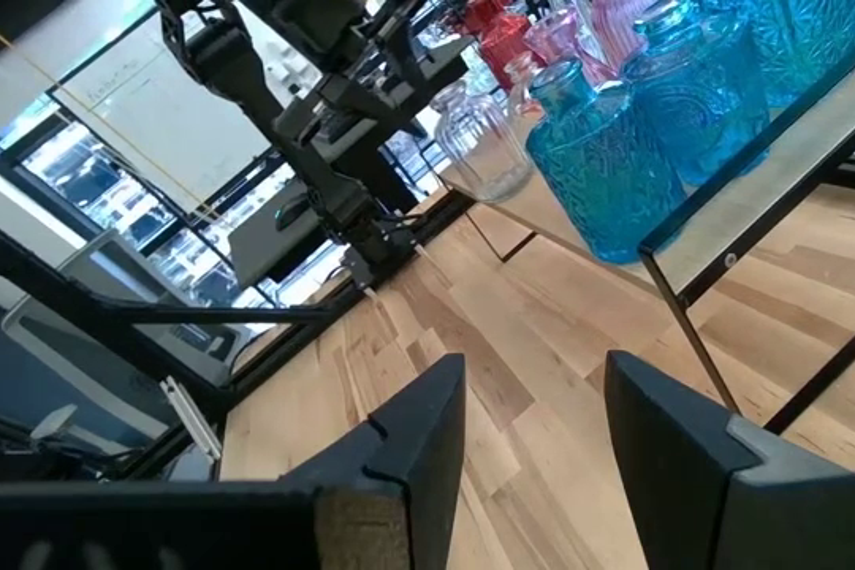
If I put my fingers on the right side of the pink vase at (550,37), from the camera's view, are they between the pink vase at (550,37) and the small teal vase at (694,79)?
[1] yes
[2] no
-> [1]
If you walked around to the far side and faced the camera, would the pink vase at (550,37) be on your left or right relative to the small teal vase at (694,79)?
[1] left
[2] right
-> [2]
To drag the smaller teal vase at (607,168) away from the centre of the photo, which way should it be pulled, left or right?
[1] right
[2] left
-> [1]
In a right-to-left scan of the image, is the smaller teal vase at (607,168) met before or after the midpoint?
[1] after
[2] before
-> [2]
